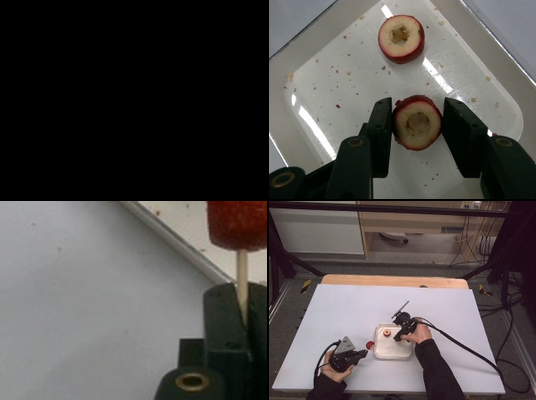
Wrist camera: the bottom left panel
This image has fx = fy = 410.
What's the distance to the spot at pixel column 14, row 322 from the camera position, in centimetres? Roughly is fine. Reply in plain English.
The spot at pixel column 14, row 322 lies at roughly 16 cm from the camera.
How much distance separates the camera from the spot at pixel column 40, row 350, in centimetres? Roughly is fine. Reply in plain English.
Relative to the camera, the spot at pixel column 40, row 350 sits at a depth of 15 cm.
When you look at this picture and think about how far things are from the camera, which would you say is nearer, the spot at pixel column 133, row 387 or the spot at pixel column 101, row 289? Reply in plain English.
Between the spot at pixel column 133, row 387 and the spot at pixel column 101, row 289, the one more in the foreground is the spot at pixel column 133, row 387.
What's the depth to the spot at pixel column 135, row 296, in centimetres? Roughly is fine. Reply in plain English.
Relative to the camera, the spot at pixel column 135, row 296 sits at a depth of 16 cm.
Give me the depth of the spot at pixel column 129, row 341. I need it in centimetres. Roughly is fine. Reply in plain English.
The distance from the camera to the spot at pixel column 129, row 341 comes out to 15 cm.
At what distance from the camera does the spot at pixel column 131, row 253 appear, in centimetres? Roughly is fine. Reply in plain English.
In camera coordinates, the spot at pixel column 131, row 253 has a depth of 17 cm.
